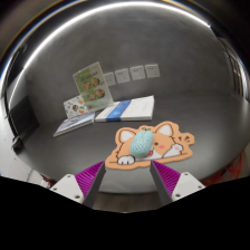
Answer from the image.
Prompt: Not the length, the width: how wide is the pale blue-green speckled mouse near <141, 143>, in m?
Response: I'd say 0.058 meters.

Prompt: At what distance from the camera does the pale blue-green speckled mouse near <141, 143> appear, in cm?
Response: Roughly 26.5 centimeters.

